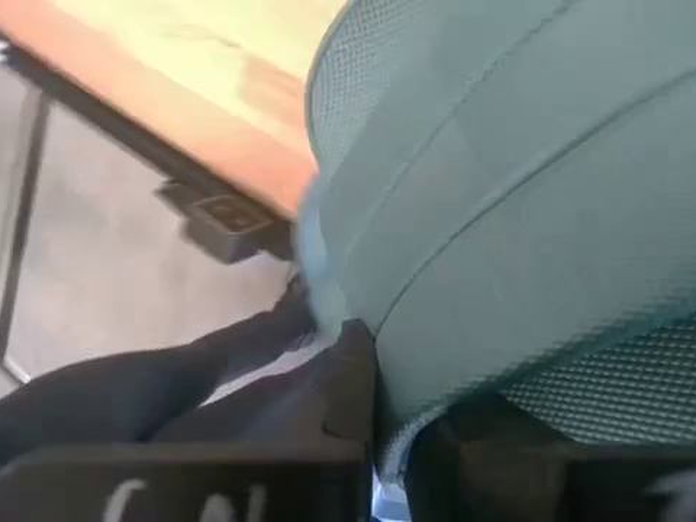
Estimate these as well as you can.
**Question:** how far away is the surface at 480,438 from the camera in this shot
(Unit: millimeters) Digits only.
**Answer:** 59

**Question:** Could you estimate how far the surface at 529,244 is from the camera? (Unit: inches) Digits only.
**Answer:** 2.7

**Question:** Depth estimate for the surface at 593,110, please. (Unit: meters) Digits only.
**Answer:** 0.067

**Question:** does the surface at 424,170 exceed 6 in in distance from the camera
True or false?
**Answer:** False.

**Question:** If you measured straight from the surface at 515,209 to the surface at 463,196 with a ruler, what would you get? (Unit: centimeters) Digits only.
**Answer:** 1.0

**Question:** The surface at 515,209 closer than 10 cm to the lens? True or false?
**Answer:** True.

